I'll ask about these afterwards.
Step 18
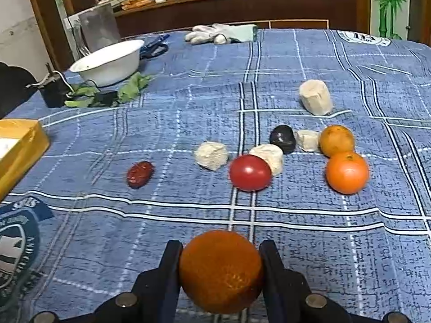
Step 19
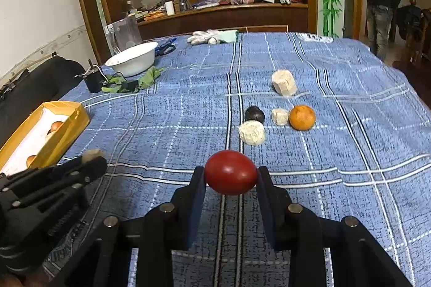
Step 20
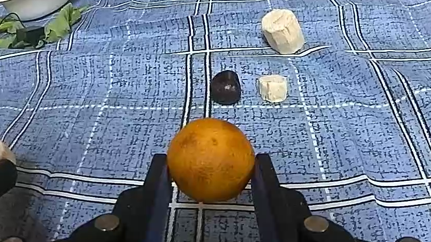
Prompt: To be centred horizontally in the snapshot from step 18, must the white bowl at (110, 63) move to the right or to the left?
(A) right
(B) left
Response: A

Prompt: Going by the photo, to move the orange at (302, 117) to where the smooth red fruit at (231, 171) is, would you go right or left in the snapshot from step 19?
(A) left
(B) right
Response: A

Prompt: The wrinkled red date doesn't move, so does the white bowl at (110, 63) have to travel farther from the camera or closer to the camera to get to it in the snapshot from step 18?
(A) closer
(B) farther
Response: A

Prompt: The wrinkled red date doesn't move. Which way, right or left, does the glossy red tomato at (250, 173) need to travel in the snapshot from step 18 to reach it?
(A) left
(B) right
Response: A

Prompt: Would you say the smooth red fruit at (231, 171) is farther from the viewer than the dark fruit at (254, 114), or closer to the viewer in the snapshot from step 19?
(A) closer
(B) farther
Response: A

